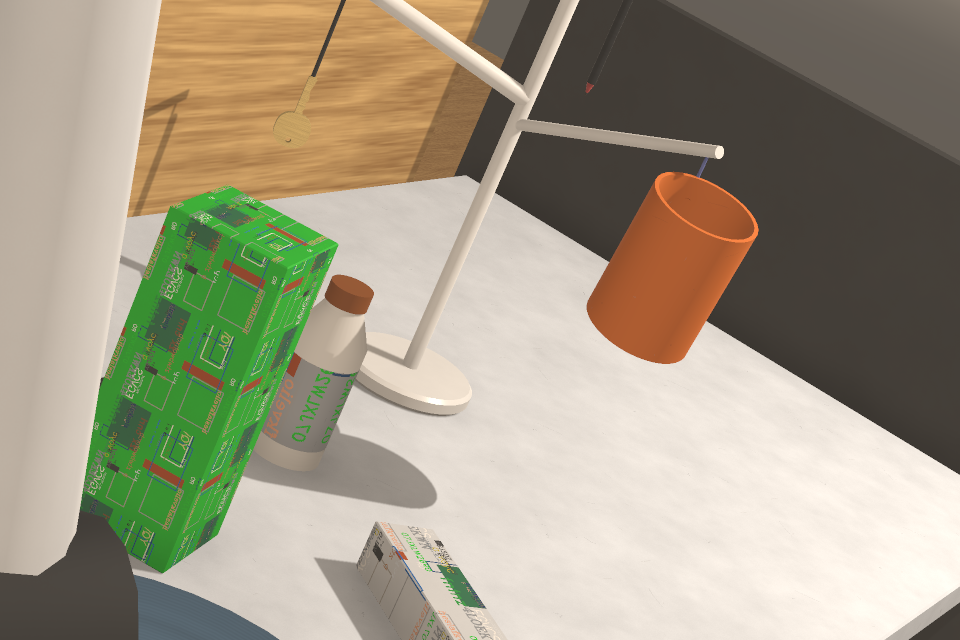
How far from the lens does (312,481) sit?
1.503 meters

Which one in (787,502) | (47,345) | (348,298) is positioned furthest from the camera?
(787,502)

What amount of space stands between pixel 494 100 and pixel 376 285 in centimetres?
41.3

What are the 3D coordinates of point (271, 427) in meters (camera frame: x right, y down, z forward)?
(-0.138, 0.071, 1.499)

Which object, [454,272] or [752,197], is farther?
[752,197]

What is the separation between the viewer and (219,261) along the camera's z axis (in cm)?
125.9

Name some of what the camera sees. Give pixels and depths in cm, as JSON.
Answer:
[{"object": "key", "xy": [295, 121], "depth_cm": 162.5}, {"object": "bottle", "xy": [318, 378], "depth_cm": 148.1}]

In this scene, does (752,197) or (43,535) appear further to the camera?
(752,197)

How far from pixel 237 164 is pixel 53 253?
1199 millimetres

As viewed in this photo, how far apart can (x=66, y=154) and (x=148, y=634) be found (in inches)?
18.71

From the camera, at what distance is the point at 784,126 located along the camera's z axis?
82.16 inches

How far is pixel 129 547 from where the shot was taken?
1319 mm

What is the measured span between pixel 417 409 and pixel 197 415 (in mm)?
404

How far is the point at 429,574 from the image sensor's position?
53.98 inches

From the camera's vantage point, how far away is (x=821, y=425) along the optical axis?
2013 mm

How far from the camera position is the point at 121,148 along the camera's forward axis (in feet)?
2.748

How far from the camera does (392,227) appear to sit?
2.028m

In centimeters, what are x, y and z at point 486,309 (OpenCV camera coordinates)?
(0.6, -0.9, 193.5)
